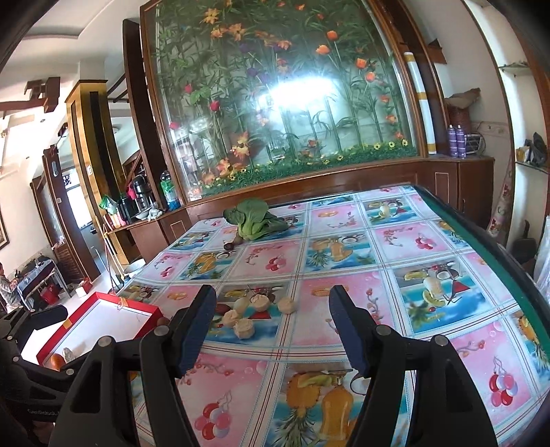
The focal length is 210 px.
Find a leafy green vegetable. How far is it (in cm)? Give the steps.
Position in the image: (253, 216)
Edge pixels: (239, 234), (268, 208)
Apparent size = sqrt((268 - 239)^2 + (234 - 208)^2) = 39 px
Real size: about 9.3 cm
Depth = focal length * real size / apparent size = 210 * 9.3 / 39 = 50.1 cm
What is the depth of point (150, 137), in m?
1.378
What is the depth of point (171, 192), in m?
1.423
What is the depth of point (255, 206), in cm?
49.4
